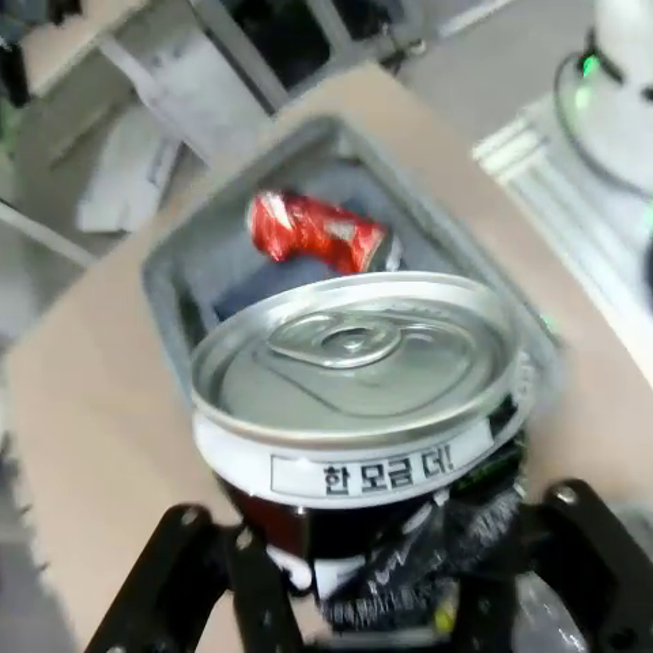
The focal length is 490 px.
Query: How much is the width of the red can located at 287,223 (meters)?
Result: 0.046 m
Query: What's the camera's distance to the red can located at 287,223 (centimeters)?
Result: 39.8 cm
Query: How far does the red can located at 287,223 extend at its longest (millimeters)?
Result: 130 mm
